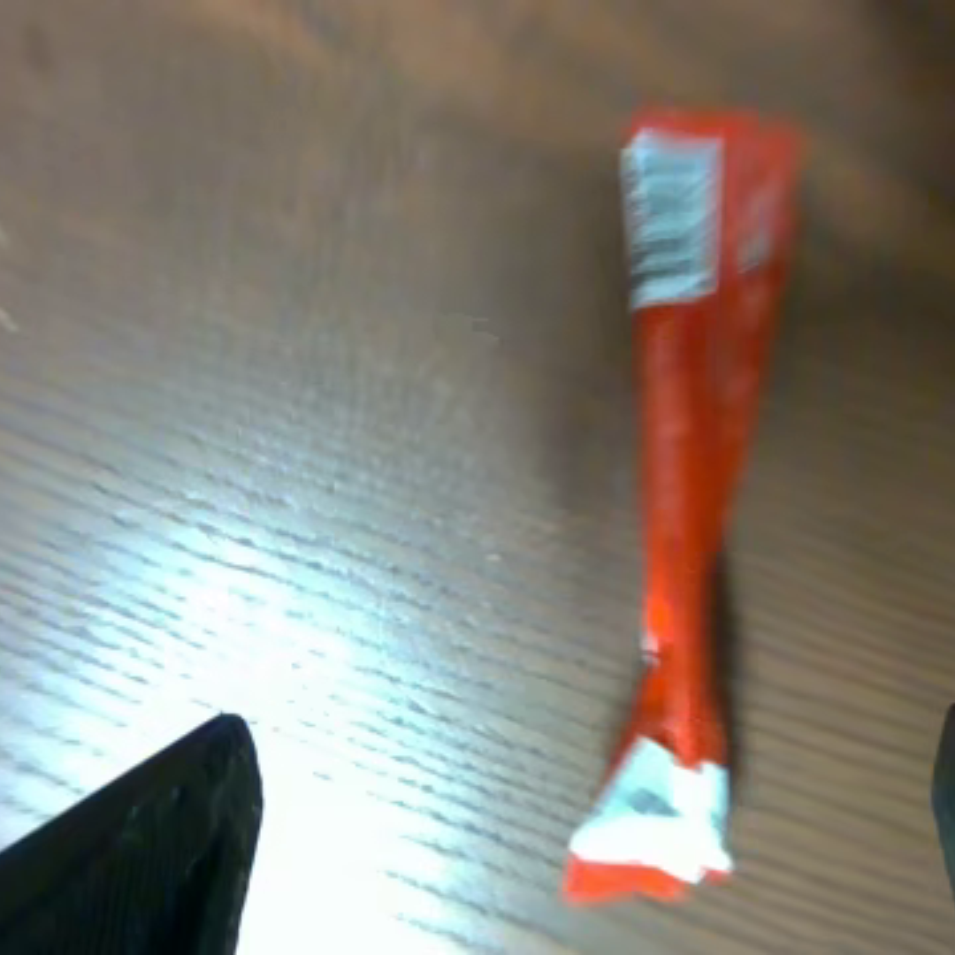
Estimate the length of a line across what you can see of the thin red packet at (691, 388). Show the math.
Physical size ≈ 16.4 cm
Edge pixels: (652, 895), (713, 115)
Apparent size = sqrt((713 - 652)^2 + (895 - 115)^2) = 782 px
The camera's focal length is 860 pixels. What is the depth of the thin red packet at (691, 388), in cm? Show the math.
Distance from the camera = focal length * physical size / apparent size = 860 * 16.4 / 782 = 18.0 cm
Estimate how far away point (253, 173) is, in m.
0.169
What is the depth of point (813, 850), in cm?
18.7
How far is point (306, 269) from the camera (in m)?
0.171
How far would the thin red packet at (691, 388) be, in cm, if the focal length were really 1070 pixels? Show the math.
Distance from the camera = focal length * physical size / apparent size = 1070 * 16.4 / 782 = 22.4 cm
